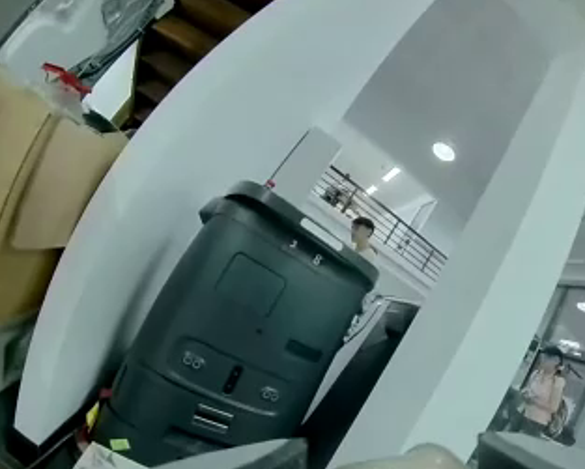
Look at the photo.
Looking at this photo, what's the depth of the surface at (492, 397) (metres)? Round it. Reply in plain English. Its depth is about 0.45 metres.
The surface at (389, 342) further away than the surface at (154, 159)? yep
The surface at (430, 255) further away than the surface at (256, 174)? yep
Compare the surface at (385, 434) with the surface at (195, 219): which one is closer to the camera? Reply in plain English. The surface at (385, 434) is closer to the camera.
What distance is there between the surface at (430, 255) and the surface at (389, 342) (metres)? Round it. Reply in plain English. approx 4.58 metres
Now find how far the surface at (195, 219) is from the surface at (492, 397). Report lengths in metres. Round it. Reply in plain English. About 1.18 metres, straight-line.
